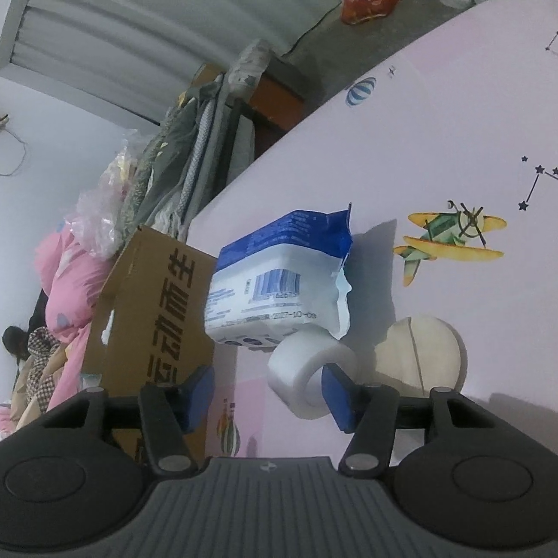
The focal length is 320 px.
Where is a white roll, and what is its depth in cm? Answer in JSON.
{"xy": [305, 368], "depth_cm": 14.4}
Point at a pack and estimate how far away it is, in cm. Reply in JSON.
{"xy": [280, 279], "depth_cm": 17.4}
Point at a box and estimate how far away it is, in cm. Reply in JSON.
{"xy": [151, 317], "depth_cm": 28.4}
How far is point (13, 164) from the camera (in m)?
2.049
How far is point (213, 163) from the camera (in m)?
0.752
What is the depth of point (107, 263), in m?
0.730
